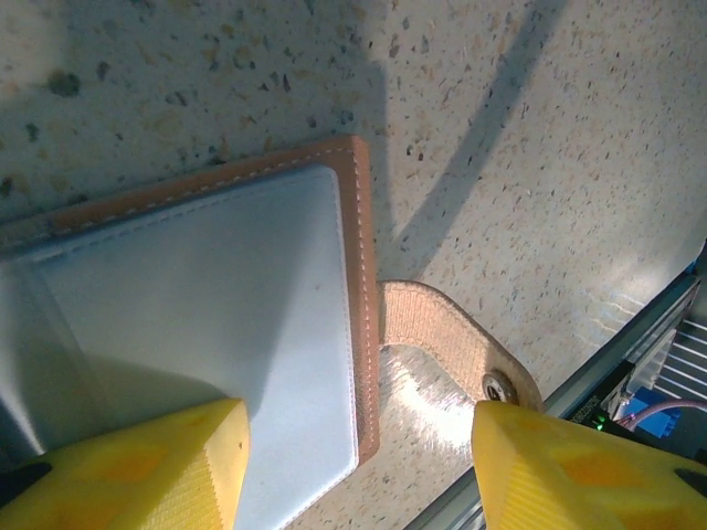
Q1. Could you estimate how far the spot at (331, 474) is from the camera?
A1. 12.2cm.

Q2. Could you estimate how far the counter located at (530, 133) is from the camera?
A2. 14.1cm.

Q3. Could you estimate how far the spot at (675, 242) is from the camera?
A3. 35.5cm.

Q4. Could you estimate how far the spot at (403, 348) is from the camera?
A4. 13.8cm.

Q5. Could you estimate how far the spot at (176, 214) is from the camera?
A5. 6.9cm.

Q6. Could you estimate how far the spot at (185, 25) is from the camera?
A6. 6.5cm.

